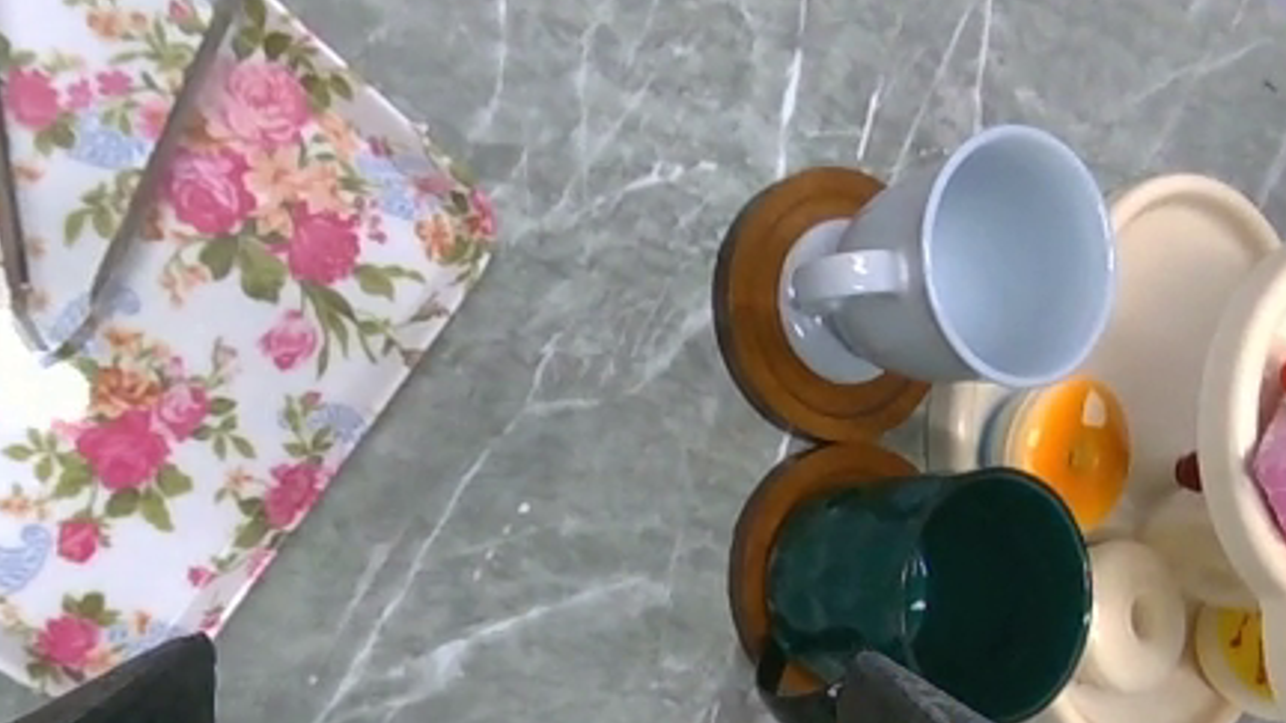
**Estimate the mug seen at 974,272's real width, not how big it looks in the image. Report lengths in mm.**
About 93 mm

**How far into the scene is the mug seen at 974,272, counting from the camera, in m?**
About 0.427 m

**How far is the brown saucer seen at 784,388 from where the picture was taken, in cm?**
About 45.4 cm

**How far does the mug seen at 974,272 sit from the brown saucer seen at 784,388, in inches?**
About 3.2 in

